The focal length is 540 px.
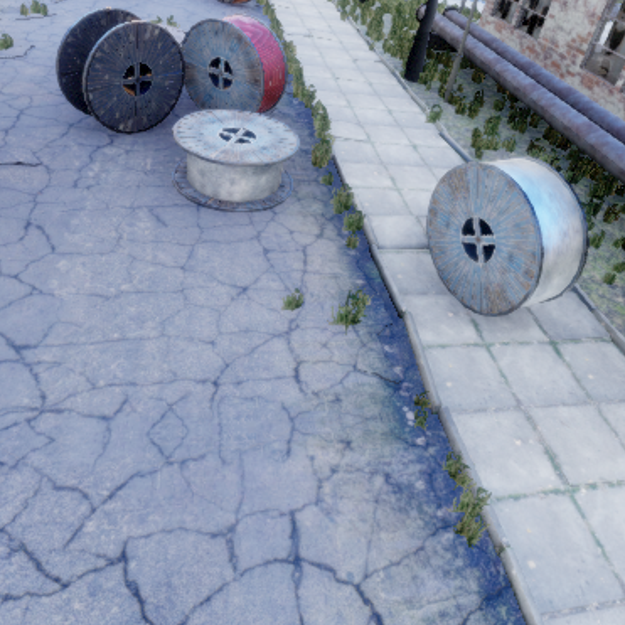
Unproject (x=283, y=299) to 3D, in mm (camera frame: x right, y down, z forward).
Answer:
(-351, -226, 7034)

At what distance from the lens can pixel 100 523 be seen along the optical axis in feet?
16.2

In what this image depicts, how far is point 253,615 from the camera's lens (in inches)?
181

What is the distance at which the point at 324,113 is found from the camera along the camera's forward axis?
11425 mm

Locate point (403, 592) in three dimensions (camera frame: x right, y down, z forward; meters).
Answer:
(0.77, 2.24, 4.88)

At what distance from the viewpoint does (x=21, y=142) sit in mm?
9219

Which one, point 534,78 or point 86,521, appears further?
point 534,78

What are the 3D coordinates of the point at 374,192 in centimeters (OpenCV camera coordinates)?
(118, -227, 974)

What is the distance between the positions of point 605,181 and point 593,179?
114cm

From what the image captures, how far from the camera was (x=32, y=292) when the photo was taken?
22.0ft

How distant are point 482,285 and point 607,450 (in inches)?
93.4

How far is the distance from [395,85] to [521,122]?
12.1 ft

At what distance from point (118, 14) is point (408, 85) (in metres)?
8.55

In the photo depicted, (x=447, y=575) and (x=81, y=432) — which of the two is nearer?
(x=447, y=575)

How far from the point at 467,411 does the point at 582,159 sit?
8.76 m

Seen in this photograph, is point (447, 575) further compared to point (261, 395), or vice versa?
point (261, 395)

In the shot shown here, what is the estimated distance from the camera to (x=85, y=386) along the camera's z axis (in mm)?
5867

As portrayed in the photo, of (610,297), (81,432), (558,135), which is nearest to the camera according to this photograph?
(81,432)

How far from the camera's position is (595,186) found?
1082 centimetres

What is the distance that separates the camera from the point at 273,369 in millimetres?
6375

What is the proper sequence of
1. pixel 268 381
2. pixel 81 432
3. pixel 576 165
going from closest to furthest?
pixel 81 432, pixel 268 381, pixel 576 165

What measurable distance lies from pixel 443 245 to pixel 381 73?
32.0 ft

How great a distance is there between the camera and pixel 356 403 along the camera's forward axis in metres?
6.20
